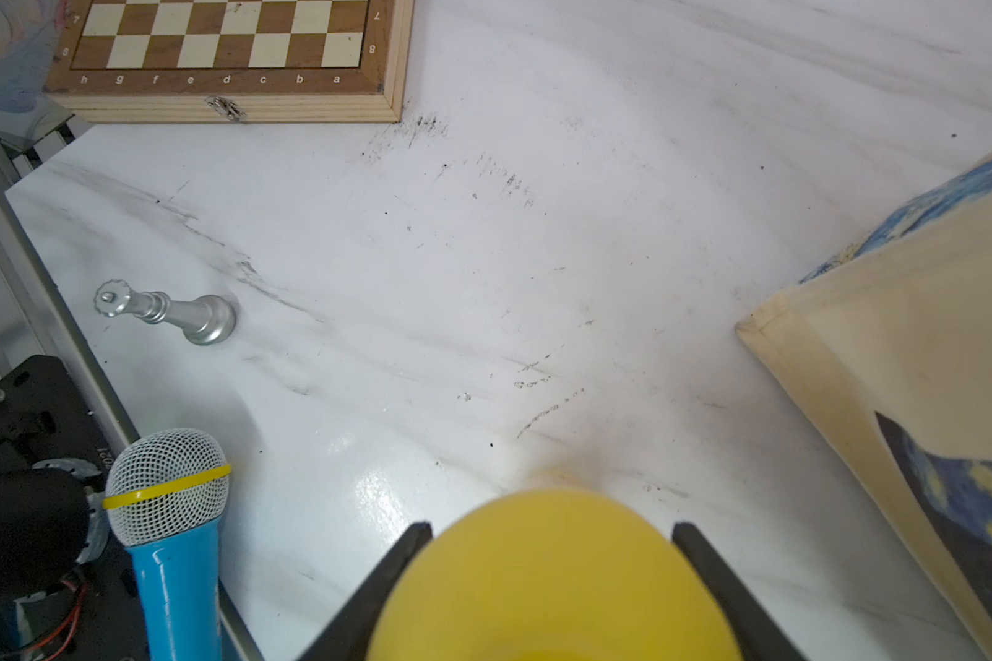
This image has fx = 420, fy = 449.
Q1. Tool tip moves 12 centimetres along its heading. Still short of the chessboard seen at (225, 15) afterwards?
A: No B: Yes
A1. B: Yes

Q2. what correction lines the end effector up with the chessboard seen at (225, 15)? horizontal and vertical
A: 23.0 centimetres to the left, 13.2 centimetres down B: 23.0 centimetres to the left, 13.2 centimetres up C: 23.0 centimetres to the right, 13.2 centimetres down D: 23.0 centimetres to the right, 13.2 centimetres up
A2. B: 23.0 centimetres to the left, 13.2 centimetres up

